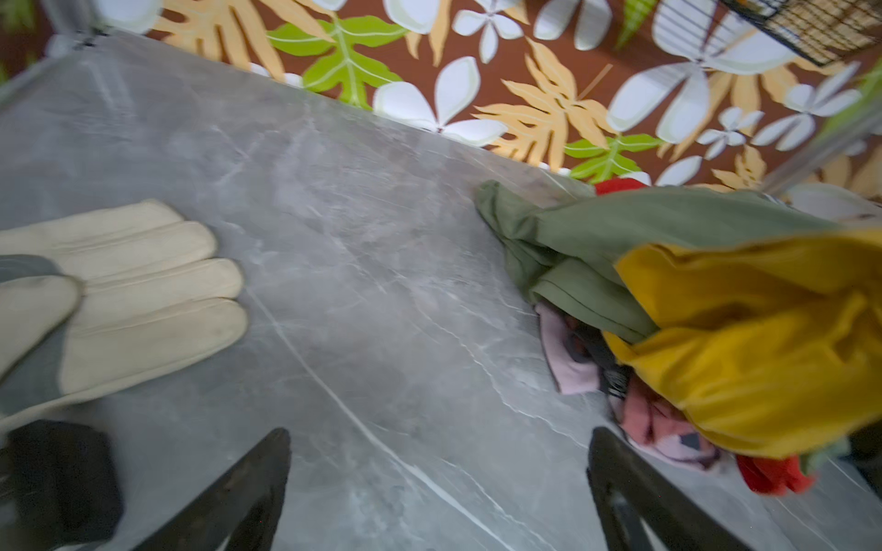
The approach-axis offset between the TCP and the yellow cloth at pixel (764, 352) is 8.3 centimeters.
For alignment with the yellow cloth, the direction of travel is right.
